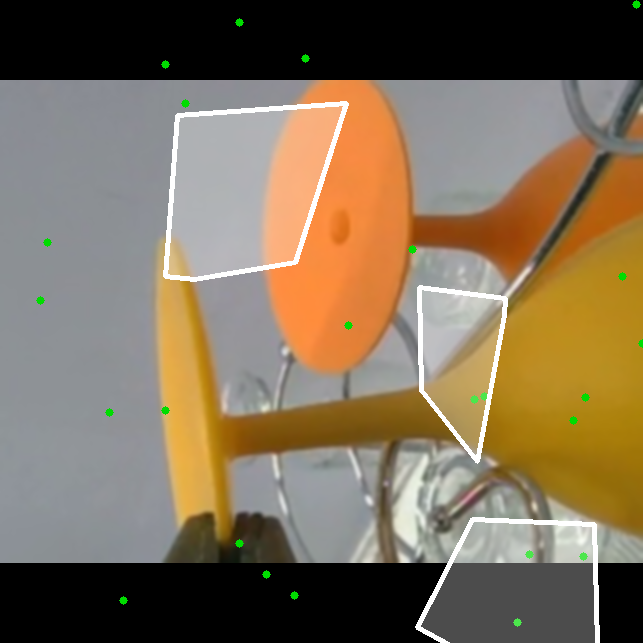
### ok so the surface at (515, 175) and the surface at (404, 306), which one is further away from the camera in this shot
The surface at (515, 175)

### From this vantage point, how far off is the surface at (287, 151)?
253 mm

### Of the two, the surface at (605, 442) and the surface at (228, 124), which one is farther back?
The surface at (228, 124)

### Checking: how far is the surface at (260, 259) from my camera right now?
666 mm

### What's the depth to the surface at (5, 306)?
632 mm

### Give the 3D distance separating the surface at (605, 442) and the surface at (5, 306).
549 mm

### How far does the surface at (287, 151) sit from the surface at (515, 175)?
452 mm

